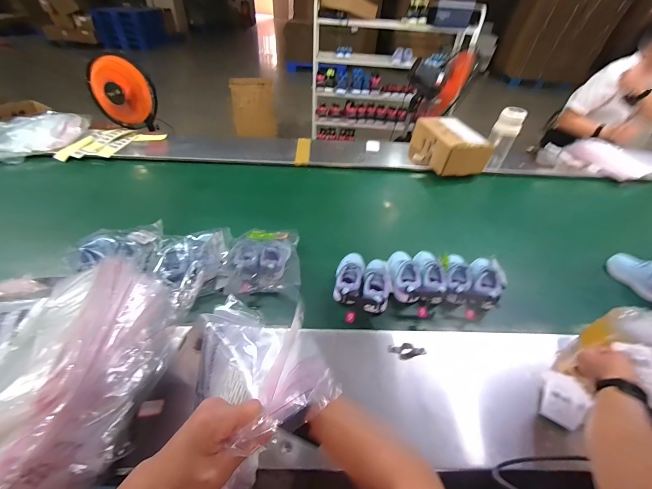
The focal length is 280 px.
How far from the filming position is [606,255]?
0.84 m

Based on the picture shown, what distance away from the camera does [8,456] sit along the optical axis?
270 millimetres

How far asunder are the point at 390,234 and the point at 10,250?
1.31 metres

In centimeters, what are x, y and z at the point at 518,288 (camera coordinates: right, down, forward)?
(71.1, 16.1, 102.2)

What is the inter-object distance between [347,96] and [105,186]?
1.76 metres

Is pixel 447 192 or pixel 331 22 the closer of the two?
pixel 447 192

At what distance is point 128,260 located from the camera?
1.651 ft

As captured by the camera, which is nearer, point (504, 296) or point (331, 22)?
point (504, 296)

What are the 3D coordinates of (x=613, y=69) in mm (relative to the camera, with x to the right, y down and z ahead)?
(1308, -795, 1255)

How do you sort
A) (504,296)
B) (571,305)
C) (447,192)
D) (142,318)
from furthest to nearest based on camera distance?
(447,192), (504,296), (571,305), (142,318)

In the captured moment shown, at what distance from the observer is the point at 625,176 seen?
1.11m

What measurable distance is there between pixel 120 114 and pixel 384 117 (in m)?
1.80

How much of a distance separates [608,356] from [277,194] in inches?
42.21

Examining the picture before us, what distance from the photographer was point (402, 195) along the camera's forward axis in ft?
3.99

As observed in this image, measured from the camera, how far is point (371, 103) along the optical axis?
2.20 meters

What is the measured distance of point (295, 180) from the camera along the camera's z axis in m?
1.18

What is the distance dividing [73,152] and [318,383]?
1.35 metres

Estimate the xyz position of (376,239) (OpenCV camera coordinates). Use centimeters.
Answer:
(23.5, -2.3, 128.7)

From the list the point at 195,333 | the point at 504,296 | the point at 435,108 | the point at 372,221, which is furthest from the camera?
the point at 435,108

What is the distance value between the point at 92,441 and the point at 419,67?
6.122ft

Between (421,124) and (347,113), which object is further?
(347,113)

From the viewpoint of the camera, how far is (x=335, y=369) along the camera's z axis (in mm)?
571

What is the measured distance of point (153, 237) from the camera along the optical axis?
0.77 metres
